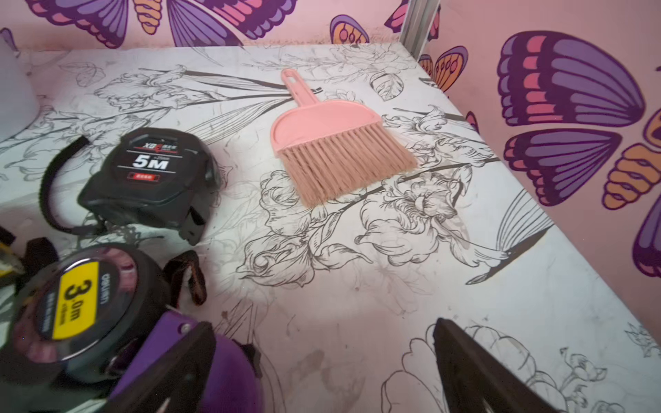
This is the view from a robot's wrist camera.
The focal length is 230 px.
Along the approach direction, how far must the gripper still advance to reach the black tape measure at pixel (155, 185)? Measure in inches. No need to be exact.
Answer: 3
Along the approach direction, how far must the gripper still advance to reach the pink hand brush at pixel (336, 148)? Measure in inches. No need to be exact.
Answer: 6
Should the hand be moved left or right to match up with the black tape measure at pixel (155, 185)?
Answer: left
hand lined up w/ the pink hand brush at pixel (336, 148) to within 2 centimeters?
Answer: no
